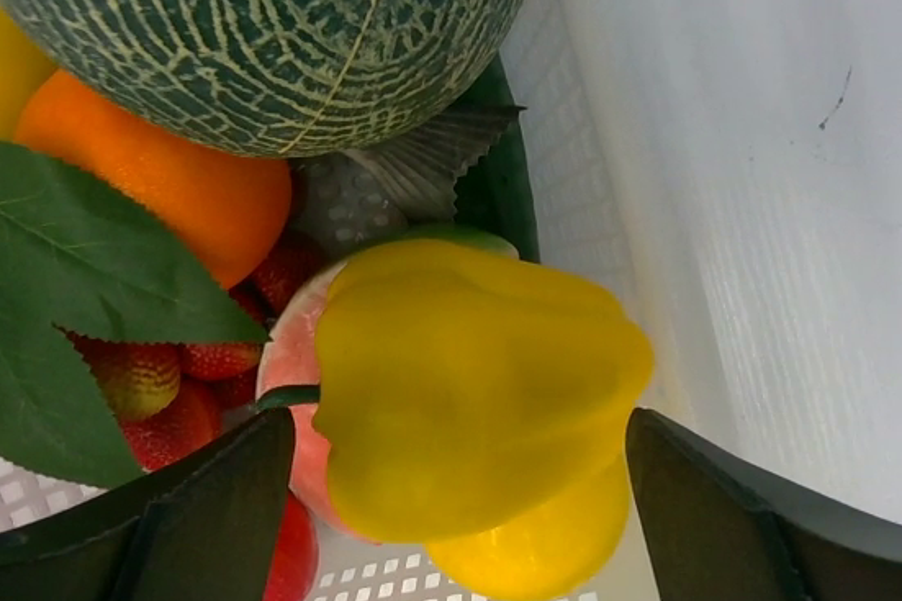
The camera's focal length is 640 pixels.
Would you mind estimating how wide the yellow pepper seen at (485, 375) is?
around 7.6 cm
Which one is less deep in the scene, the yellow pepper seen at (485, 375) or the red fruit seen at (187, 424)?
the yellow pepper
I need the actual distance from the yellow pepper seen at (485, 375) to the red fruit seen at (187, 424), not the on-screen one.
around 13.2 cm
